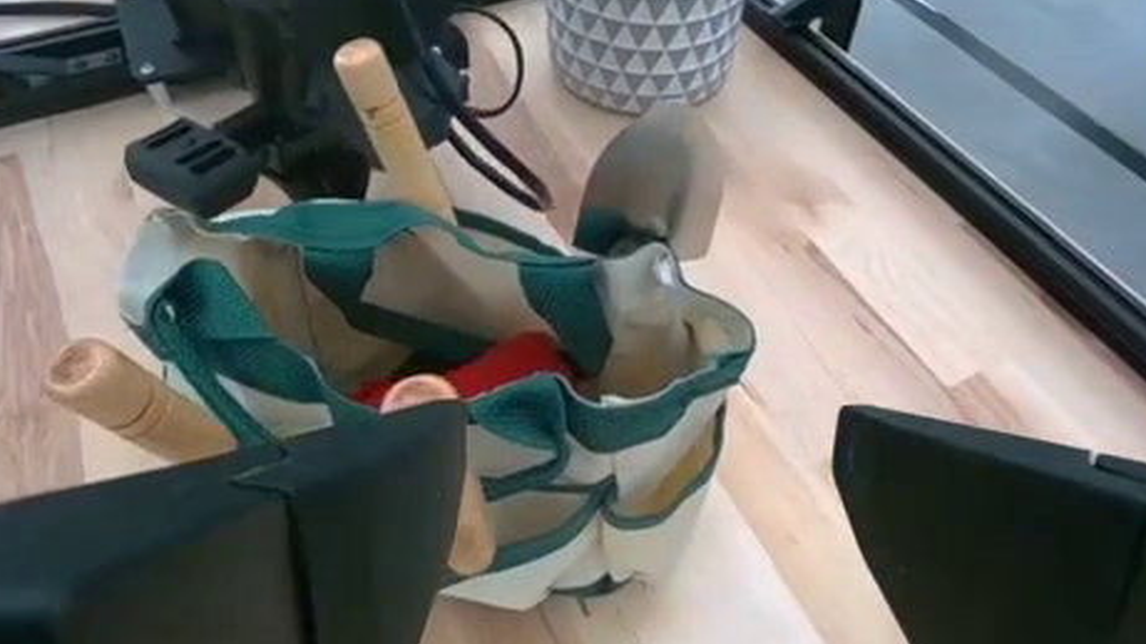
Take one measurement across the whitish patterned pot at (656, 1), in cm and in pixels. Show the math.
True size ≈ 12.2 cm
Endpoints: (547, 0), (740, 3)
Apparent size = √((740 − 547)² + (3 − 0)²) = 193 px
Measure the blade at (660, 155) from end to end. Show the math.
True size ≈ 4.3 cm
Endpoints: (644, 234), (671, 103)
Apparent size = √((671 − 644)² + (234 − 103)²) = 134 px
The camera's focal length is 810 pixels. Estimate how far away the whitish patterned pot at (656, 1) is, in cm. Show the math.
Distance from the camera = focal length × true size ÷ apparent size = 810 × 12.2 ÷ 193 = 51.2 cm
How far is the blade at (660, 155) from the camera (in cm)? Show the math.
Distance from the camera = focal length × true size ÷ apparent size = 810 × 4.3 ÷ 134 = 26.0 cm
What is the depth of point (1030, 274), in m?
0.45
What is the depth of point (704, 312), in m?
0.26
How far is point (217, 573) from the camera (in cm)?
5.1
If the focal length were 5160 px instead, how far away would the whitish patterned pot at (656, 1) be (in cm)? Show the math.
Distance from the camera = focal length × true size ÷ apparent size = 5160 × 12.2 ÷ 193 = 326.2 cm
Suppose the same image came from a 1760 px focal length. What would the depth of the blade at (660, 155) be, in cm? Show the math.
Distance from the camera = focal length × true size ÷ apparent size = 1760 × 4.3 ÷ 134 = 56.5 cm
